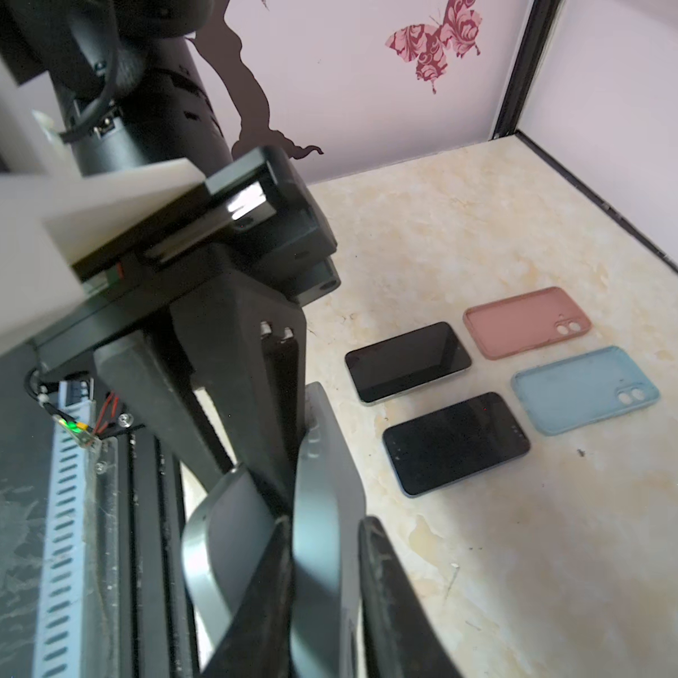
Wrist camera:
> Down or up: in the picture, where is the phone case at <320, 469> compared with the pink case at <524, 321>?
Down
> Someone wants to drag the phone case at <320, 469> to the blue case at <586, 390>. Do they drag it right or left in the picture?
Right
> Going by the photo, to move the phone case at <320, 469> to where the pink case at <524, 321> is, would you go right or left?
Right
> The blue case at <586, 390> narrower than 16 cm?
Yes
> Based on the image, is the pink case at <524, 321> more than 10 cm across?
No
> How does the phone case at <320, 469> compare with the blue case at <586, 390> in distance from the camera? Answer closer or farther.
Closer
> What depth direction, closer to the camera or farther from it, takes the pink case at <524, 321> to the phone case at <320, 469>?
Closer
